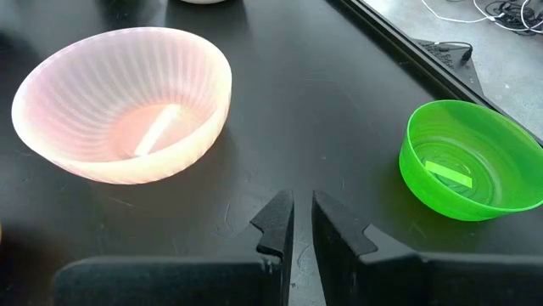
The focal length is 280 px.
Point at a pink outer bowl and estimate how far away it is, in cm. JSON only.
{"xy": [121, 102], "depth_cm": 29.6}
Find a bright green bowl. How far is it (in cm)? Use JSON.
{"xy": [472, 156], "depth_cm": 27.9}
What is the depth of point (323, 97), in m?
0.338
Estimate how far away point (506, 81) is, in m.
1.538
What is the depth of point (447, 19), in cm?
190.8
